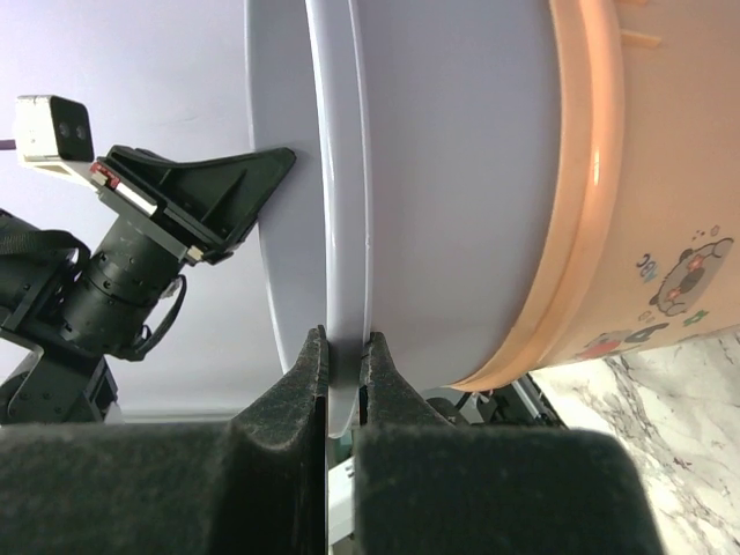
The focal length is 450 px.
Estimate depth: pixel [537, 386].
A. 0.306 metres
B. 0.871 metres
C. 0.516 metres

C

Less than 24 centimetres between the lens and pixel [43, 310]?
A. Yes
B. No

B

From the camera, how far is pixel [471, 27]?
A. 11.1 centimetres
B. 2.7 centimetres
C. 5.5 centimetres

A

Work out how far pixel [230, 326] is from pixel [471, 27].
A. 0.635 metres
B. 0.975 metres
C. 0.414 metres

A

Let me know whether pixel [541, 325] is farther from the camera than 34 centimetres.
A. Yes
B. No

B

